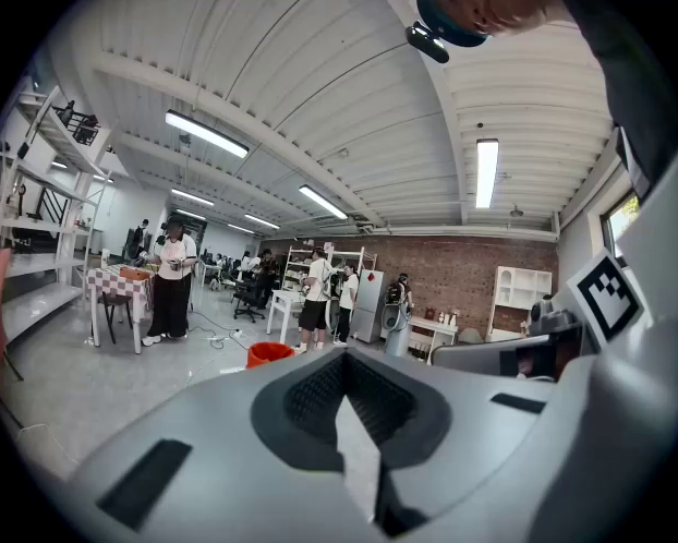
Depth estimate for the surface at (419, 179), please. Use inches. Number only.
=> 83.8
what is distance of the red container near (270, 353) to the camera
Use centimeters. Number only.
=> 64.7
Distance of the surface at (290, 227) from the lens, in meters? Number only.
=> 5.351
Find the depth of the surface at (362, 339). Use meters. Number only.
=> 3.110
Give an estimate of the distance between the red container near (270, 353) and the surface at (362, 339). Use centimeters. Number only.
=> 276.3
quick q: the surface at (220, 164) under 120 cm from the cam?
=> nope
